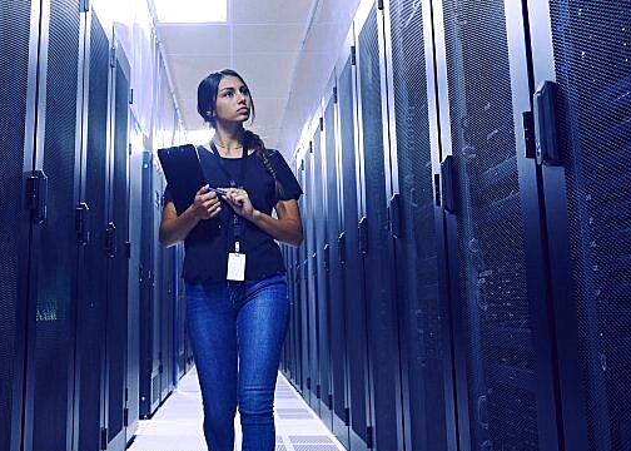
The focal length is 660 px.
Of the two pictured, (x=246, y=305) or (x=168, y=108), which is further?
(x=168, y=108)

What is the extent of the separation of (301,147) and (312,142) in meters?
0.86

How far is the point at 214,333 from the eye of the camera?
1.95 meters

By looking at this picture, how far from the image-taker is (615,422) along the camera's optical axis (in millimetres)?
1105

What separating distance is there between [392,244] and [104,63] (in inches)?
57.5

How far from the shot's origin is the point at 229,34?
17.7ft

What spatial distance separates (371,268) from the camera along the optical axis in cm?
298

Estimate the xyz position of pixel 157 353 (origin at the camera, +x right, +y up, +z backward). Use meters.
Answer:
(-1.21, -0.97, -4.94)

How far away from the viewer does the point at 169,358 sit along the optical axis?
19.0 ft

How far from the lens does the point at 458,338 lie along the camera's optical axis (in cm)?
179

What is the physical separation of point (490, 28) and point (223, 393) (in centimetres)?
122

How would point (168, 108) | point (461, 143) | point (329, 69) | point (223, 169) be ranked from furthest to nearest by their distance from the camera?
point (168, 108), point (329, 69), point (223, 169), point (461, 143)

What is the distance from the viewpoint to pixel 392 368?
2547 millimetres

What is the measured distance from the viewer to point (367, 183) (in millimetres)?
3028

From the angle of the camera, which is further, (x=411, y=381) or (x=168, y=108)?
(x=168, y=108)

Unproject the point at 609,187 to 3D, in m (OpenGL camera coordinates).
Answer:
(0.45, 0.06, -1.11)

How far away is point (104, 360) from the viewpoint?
9.06 ft

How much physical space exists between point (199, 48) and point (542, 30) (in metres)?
4.72

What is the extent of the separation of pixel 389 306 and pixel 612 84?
1602 mm

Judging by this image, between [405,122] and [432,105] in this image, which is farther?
[405,122]

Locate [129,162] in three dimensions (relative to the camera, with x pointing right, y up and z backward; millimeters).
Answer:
(-1063, 360, -3655)

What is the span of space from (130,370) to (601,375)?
9.04 feet

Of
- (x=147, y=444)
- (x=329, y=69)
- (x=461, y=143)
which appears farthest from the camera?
(x=329, y=69)
